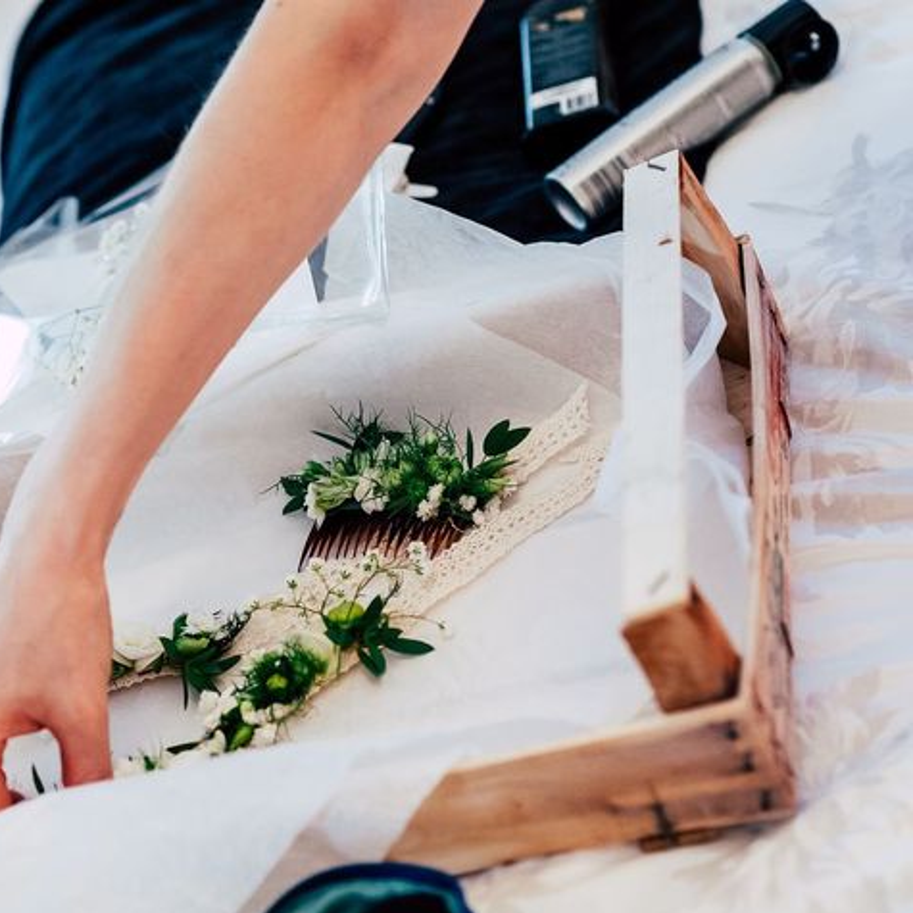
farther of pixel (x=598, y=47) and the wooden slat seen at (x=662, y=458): pixel (x=598, y=47)
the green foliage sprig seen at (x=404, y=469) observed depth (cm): 122
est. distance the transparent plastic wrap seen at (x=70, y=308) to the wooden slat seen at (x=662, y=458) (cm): 59
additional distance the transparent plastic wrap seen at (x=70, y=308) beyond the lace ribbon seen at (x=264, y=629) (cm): 27
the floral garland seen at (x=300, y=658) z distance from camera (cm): 116
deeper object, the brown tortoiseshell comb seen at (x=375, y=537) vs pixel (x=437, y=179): pixel (x=437, y=179)
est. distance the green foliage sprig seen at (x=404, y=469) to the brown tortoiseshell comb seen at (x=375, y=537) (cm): 4
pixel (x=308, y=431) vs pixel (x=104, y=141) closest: pixel (x=308, y=431)
